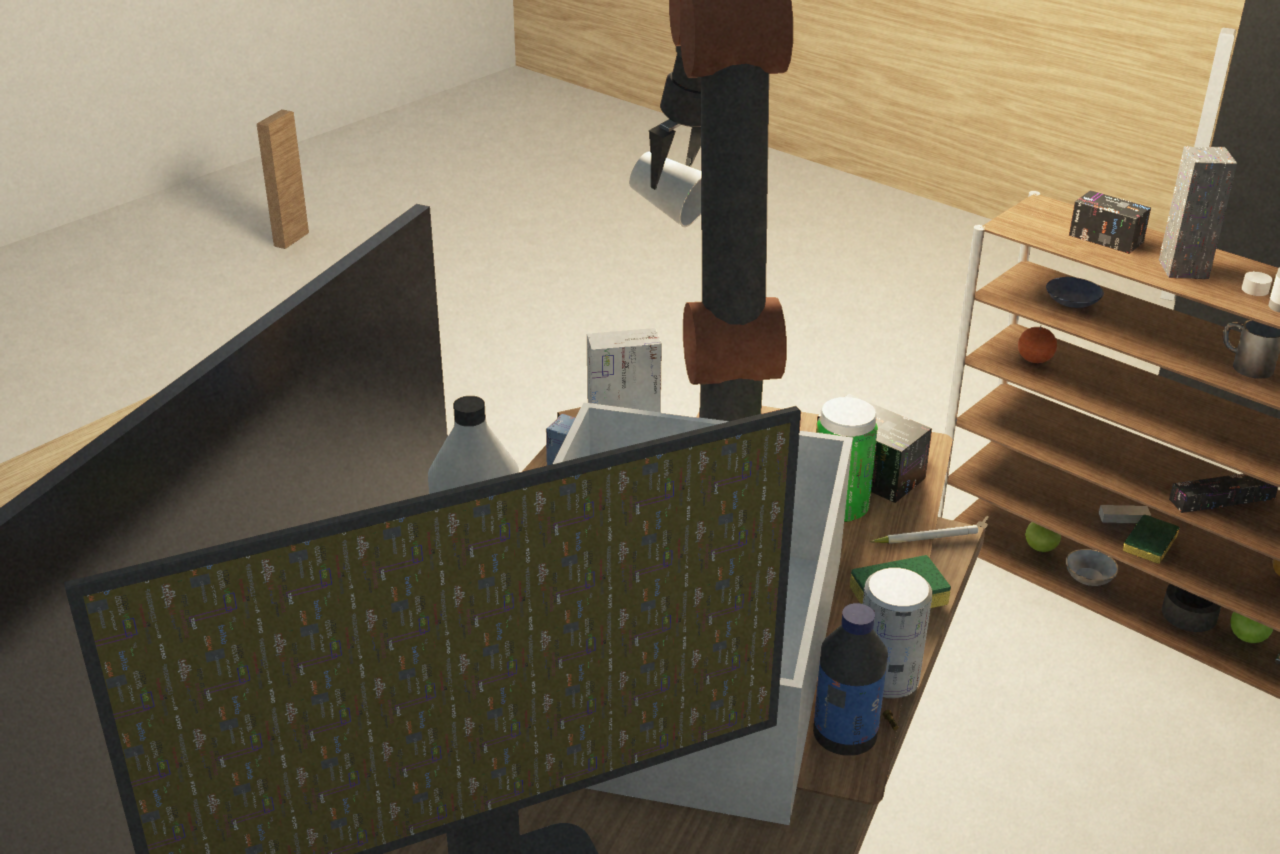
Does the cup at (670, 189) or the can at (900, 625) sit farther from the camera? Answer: cup
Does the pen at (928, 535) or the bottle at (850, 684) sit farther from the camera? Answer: pen
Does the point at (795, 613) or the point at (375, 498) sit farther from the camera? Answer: point at (375, 498)
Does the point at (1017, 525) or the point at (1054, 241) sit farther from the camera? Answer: point at (1017, 525)
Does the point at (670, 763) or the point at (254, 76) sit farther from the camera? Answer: point at (254, 76)
